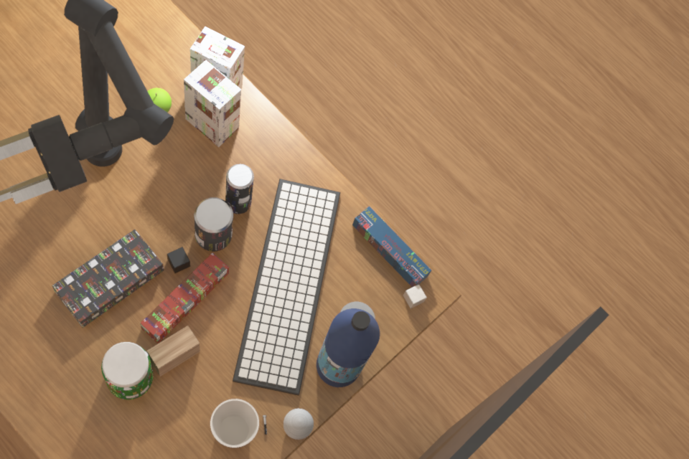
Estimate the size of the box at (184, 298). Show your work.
Physical size ≈ 19.9 cm
Opposite edges: (148, 334), (222, 262)
Size in pixels = √((222 − 148)² + (334 − 262)²) = 103 px
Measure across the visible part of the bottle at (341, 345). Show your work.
Physical size ≈ 8.2 cm
Opposite edges: (325, 337), (368, 358)
Size in pixels = √((368 − 325)² + (358 − 337)²) = 48 px
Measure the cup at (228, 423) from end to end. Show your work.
Physical size ≈ 8.7 cm
Opposite edges: (210, 423), (258, 423)
Size in pixels = 258 − 210 = 48 px
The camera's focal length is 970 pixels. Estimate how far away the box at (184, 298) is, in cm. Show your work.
Distance = focal length × physical size ÷ size in pixels = 970 × 19.9 ÷ 103 = 187.4 cm
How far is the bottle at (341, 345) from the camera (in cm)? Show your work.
Distance = focal length × physical size ÷ size in pixels = 970 × 8.2 ÷ 48 = 165.7 cm
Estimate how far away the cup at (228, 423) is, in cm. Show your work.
Distance = focal length × physical size ÷ size in pixels = 970 × 8.7 ÷ 48 = 175.8 cm
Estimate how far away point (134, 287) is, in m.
1.882
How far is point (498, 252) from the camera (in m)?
2.871
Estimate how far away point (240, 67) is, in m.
2.006
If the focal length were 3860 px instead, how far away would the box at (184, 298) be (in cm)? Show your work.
Distance = focal length × physical size ÷ size in pixels = 3860 × 19.9 ÷ 103 = 745.8 cm
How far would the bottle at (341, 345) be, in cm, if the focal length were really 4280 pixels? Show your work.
Distance = focal length × physical size ÷ size in pixels = 4280 × 8.2 ÷ 48 = 731.2 cm
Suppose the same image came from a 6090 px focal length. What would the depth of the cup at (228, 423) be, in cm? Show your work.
Distance = focal length × physical size ÷ size in pixels = 6090 × 8.7 ÷ 48 = 1103.8 cm
